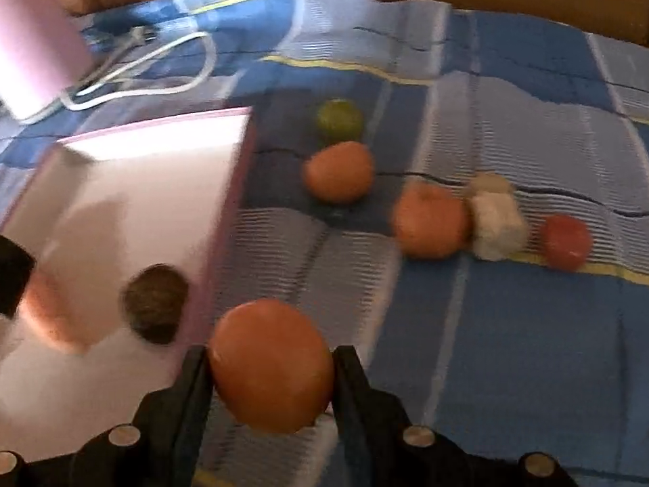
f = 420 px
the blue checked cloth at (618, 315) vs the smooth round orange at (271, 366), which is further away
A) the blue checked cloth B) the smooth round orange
A
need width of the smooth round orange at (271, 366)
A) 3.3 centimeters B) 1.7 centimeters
A
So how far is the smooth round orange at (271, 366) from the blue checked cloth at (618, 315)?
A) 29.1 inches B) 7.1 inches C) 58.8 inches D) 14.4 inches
B
